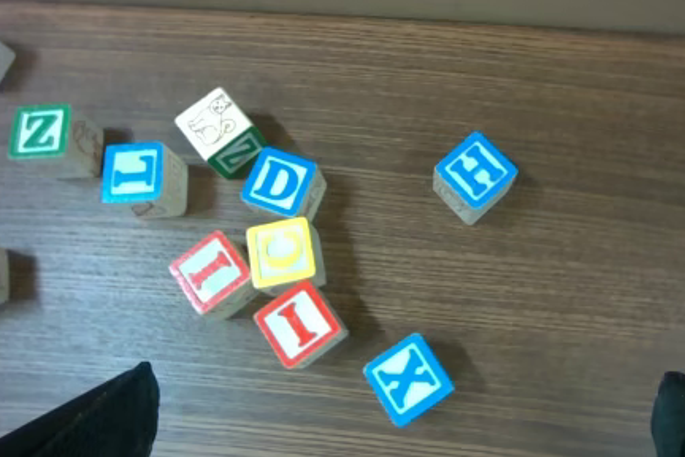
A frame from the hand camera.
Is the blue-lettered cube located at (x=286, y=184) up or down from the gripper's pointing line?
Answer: down
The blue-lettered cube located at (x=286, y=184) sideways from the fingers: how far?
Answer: left 59 mm
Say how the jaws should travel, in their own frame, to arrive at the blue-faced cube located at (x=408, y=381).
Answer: right 1 mm / down 89 mm / forward 99 mm
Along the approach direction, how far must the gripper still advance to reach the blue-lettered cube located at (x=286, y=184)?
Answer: around 160 mm
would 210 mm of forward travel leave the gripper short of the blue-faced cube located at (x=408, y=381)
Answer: no
